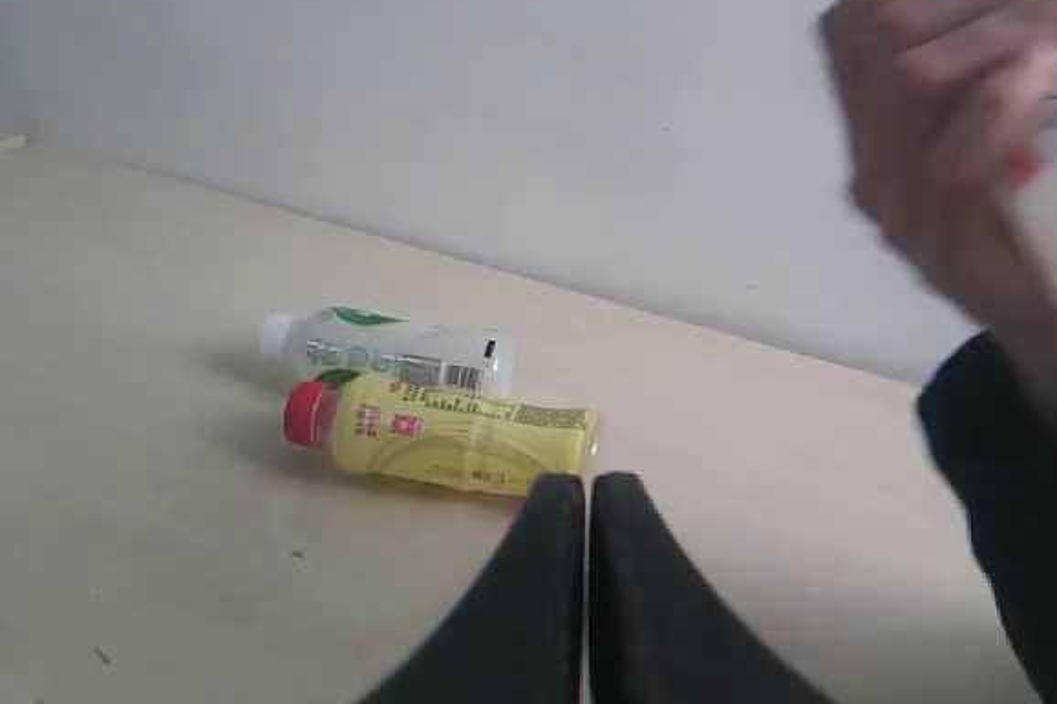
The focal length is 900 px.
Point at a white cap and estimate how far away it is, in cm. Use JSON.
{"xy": [278, 324], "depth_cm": 64.1}
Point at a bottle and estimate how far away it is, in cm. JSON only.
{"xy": [339, 342], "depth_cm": 61.8}
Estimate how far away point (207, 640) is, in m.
0.458
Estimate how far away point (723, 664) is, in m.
0.074
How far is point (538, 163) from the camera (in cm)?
79.7
